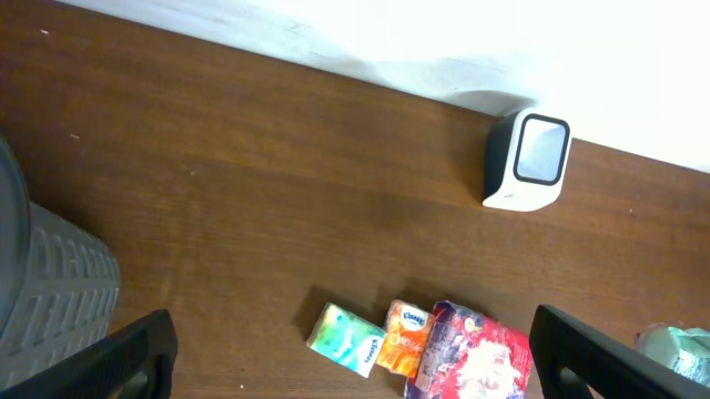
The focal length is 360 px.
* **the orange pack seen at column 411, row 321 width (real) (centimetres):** 5
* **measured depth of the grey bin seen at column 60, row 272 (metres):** 0.22
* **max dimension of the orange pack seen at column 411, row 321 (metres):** 0.08
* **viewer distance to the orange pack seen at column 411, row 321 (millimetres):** 424
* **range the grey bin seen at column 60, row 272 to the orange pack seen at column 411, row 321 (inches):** 13
